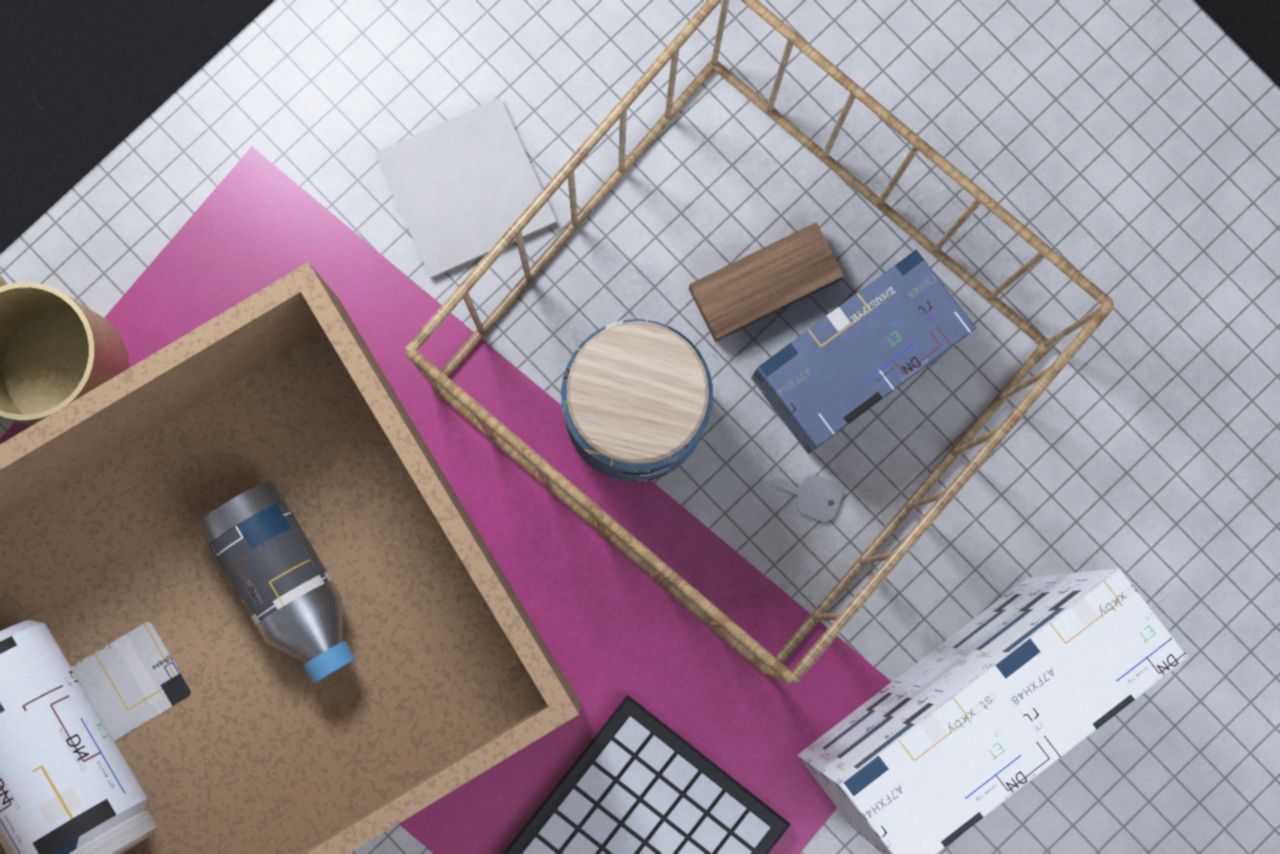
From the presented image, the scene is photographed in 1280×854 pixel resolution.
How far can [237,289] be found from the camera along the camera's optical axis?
5.401 feet

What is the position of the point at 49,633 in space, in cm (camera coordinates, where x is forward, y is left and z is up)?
(158.2, 36.1, -12.6)

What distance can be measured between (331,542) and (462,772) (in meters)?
0.234

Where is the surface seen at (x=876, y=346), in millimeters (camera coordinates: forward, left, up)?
(1576, -144, 49)

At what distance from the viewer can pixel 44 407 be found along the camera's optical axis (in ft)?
5.364

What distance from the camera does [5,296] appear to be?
154.7cm

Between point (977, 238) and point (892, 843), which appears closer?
point (892, 843)

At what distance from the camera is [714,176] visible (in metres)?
1.656

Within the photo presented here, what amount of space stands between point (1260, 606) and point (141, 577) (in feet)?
2.322

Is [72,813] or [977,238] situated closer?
[72,813]

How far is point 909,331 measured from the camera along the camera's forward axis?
157.7 centimetres

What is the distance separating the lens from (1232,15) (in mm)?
2281

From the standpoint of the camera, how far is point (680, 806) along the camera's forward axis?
160.9 centimetres

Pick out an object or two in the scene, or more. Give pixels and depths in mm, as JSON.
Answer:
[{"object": "bottle", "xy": [279, 578], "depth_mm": 1576}, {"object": "block", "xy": [765, 281], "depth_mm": 1626}]

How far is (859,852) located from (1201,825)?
216 mm

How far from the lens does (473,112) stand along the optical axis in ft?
5.406

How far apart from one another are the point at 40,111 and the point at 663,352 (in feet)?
3.167

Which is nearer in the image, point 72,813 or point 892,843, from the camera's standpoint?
point 892,843
